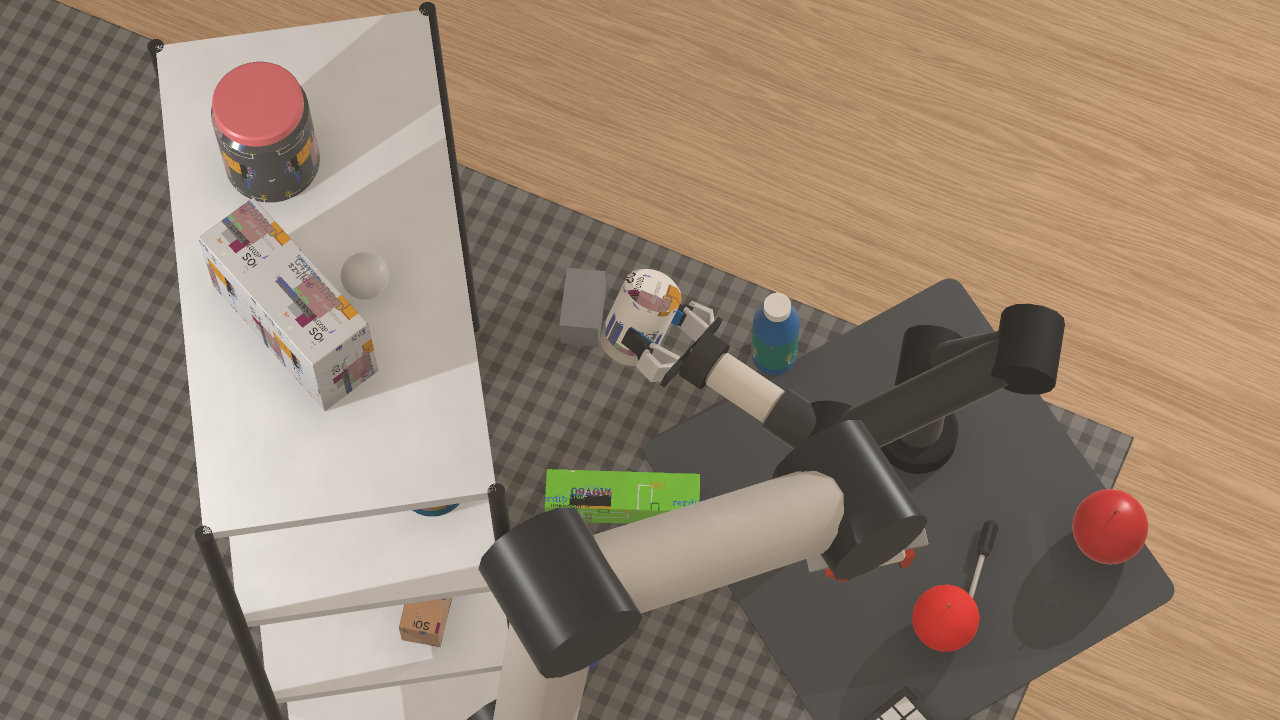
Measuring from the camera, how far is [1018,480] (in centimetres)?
337.9

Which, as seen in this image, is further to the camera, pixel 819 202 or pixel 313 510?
pixel 819 202

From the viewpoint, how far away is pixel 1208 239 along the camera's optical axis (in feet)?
14.215

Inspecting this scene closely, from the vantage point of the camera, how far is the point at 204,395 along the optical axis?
105.34 inches

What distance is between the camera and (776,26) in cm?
449.1

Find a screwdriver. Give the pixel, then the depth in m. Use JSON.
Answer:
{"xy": [984, 549], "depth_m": 3.329}

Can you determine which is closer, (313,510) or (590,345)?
(313,510)

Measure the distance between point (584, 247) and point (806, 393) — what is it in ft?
1.038

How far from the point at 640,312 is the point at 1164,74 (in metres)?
1.503

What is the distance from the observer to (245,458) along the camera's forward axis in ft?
8.693

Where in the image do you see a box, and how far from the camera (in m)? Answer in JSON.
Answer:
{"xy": [289, 304], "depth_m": 2.603}

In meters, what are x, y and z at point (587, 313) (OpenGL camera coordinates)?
(-0.060, 0.053, -3.422)

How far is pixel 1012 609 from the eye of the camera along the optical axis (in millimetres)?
3315

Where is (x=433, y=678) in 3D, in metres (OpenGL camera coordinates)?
(-0.209, -0.322, -3.048)

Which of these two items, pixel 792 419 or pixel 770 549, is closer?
pixel 770 549

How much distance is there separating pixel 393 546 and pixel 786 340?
2.199ft

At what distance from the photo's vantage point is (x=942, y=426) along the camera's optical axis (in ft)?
10.994

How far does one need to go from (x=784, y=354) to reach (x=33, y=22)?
101.5 centimetres

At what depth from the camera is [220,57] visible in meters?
2.821
